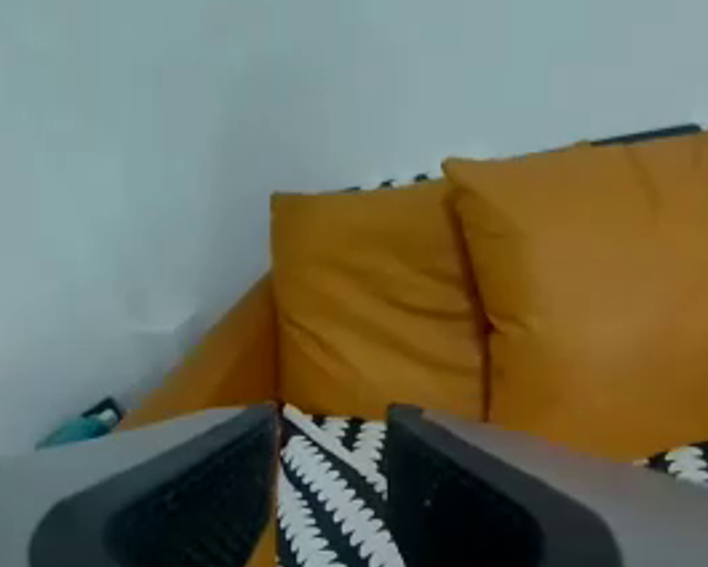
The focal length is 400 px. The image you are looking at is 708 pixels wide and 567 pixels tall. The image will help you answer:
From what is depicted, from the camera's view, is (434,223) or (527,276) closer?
(527,276)

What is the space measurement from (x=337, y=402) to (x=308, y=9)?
2.235ft

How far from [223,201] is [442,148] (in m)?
0.514

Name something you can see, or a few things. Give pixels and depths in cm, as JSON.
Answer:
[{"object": "cushions", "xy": [655, 263], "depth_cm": 37.3}]

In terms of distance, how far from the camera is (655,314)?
36.6 cm

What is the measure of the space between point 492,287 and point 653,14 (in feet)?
1.738

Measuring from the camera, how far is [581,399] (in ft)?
1.269

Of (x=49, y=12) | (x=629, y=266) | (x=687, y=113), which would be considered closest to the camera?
(x=629, y=266)

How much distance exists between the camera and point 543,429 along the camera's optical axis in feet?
1.348

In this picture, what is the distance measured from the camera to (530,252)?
0.416 meters

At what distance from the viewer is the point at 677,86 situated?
516mm

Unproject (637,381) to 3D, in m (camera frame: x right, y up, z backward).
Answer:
(0.286, -0.110, -0.375)

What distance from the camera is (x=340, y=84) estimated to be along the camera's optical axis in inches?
26.79

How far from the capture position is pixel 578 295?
0.390m

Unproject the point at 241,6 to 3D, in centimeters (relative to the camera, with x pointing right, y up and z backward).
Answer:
(-21.9, 52.8, -64.3)

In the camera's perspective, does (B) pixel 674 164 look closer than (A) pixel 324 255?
Yes

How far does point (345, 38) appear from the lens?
0.633m

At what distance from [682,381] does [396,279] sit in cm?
38.3
